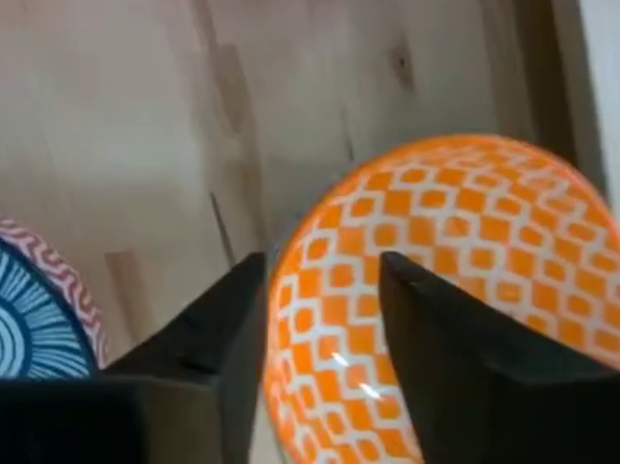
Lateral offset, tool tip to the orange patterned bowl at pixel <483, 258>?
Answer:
55 millimetres right
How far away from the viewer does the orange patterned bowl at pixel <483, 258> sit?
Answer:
161 millimetres
